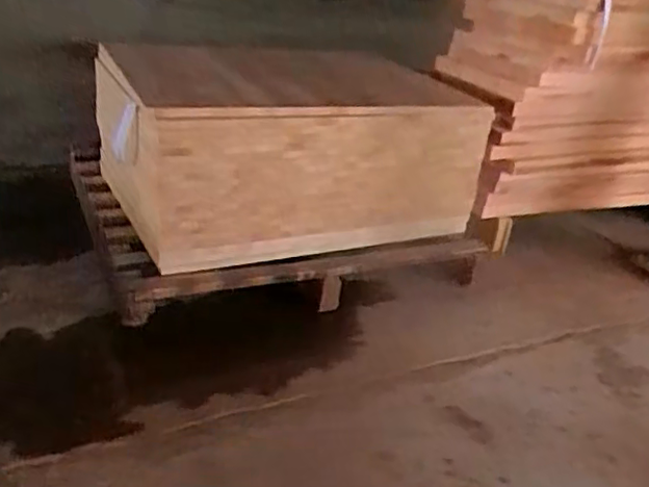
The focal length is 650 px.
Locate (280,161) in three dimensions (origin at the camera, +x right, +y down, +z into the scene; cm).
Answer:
(-9.1, -16.9, 134.0)

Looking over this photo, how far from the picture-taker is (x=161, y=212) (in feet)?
4.21

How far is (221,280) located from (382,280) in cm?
40.5

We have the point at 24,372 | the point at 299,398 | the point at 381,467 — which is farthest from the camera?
the point at 24,372

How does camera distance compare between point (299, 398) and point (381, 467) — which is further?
point (299, 398)

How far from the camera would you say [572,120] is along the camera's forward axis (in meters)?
1.65

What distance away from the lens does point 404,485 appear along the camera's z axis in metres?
1.06

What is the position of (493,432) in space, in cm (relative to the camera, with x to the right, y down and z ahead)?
(30.8, 34.4, 118.1)

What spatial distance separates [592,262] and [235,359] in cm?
100.2

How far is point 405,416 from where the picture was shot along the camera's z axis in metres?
1.19

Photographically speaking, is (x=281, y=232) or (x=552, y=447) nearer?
(x=552, y=447)

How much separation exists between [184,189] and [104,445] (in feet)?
1.63

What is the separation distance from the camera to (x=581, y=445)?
1.17 metres

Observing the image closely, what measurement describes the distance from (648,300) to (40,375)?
1.44 m

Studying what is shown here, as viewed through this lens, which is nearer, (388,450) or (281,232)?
(388,450)

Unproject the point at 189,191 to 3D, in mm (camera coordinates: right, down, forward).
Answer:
(-264, -101, 1272)

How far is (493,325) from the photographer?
1.44 meters

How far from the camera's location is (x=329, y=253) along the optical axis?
147.3cm

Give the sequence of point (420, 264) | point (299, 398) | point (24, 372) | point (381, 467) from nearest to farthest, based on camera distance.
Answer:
point (381, 467) < point (299, 398) < point (24, 372) < point (420, 264)

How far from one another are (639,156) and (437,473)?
1.18m

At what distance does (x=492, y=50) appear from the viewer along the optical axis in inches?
59.14

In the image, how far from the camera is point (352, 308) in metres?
1.51

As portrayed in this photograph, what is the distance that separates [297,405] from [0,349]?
669 mm
